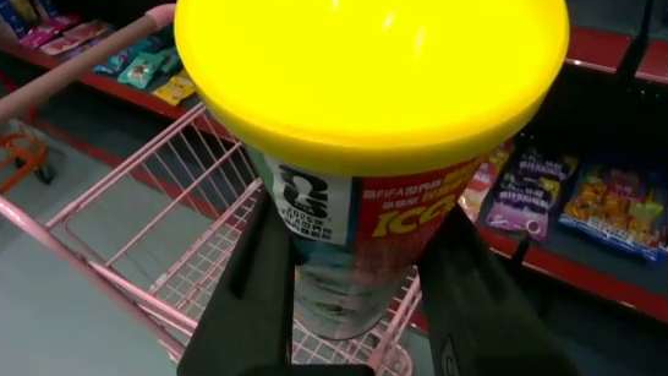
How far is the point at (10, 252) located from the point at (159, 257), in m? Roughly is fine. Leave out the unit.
0.6

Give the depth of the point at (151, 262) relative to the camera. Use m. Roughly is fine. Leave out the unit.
1.3

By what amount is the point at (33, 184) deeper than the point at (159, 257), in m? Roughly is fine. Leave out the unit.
0.3

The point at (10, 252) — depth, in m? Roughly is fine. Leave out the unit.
1.4

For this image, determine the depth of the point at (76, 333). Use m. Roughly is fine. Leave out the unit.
1.2

